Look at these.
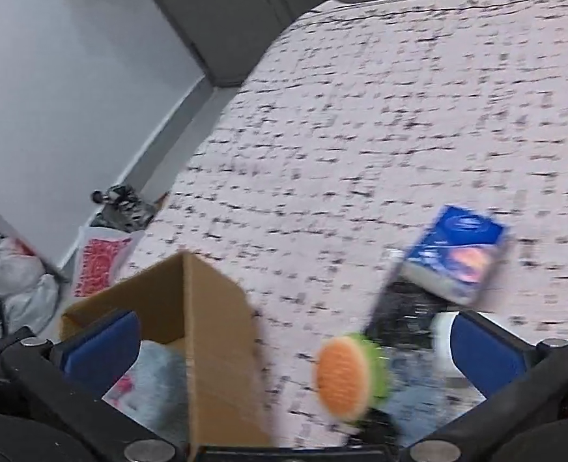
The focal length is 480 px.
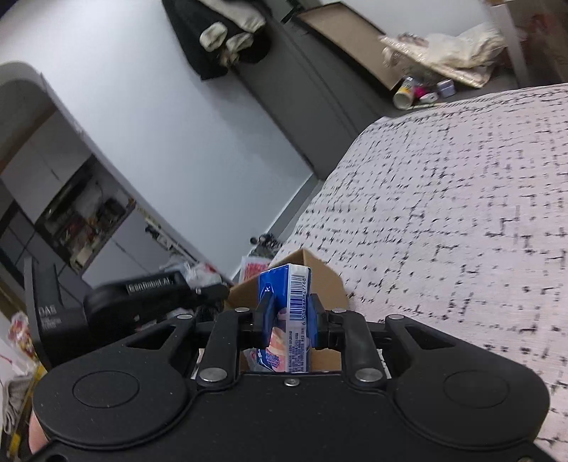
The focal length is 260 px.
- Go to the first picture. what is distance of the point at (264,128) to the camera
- 58.6 centimetres.
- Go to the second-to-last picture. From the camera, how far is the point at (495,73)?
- 45.2 centimetres.
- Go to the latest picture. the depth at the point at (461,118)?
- 42.2 centimetres.
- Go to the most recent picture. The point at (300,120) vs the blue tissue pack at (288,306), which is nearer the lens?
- The blue tissue pack at (288,306).
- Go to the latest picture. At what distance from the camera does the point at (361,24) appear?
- 77.0 centimetres.
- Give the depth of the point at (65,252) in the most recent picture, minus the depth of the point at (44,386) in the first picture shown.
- 192.8 centimetres.
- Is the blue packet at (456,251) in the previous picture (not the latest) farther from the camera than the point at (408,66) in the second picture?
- No.
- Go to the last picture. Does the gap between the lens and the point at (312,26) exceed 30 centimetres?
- Yes.
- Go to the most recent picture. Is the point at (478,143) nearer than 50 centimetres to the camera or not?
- Yes.
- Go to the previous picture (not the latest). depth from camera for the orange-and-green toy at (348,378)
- 30.6 centimetres.
